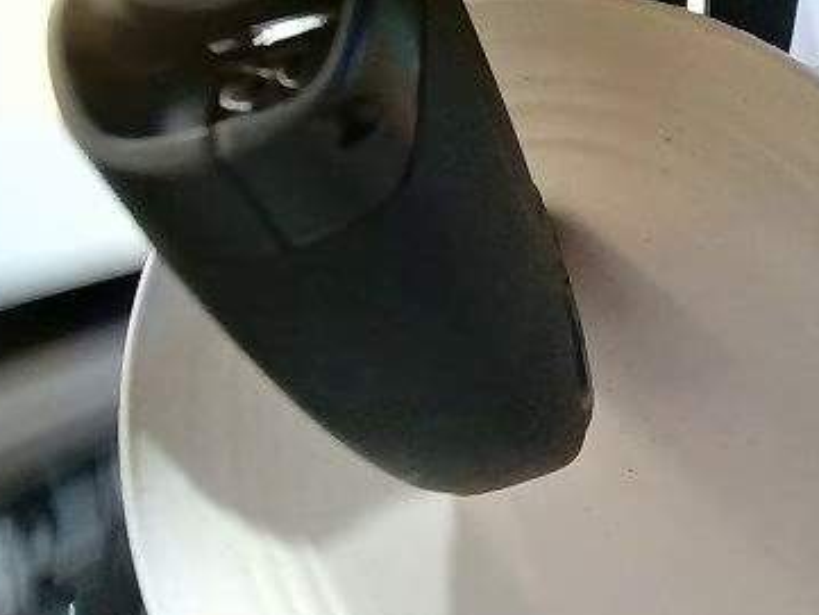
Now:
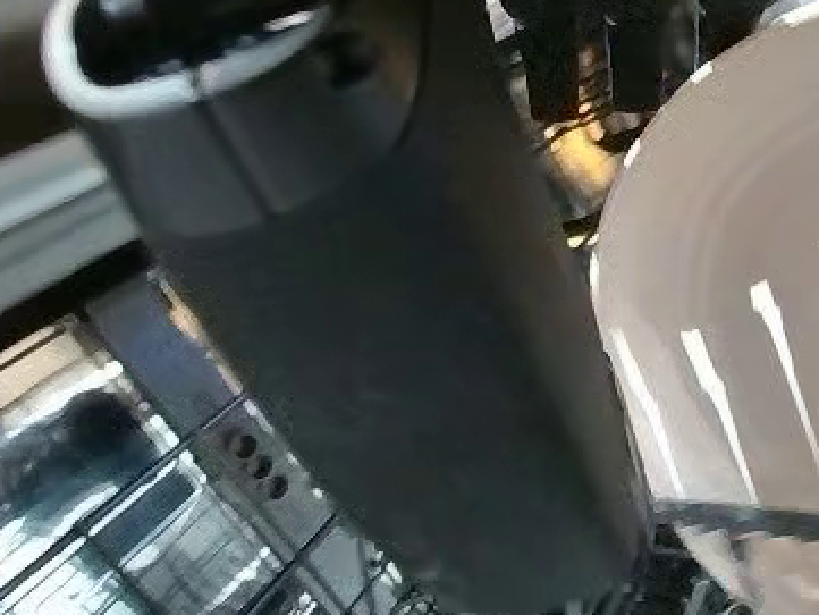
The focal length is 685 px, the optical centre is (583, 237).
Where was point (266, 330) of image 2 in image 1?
on the gripper
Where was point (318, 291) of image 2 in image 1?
on the gripper
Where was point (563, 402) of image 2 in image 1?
on the gripper
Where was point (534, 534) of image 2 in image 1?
on the gripper
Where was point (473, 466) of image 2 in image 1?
on the gripper
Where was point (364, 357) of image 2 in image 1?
on the gripper
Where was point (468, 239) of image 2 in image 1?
on the gripper
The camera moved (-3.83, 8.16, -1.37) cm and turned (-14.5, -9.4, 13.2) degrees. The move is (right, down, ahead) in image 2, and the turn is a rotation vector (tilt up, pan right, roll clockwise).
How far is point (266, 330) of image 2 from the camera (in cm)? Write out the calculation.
In image 1: it moves with the camera, so can't triangulate
Depth ≈ 6.0 cm
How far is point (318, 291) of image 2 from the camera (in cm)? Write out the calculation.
In image 1: it moves with the camera, so can't triangulate
Depth ≈ 5.6 cm
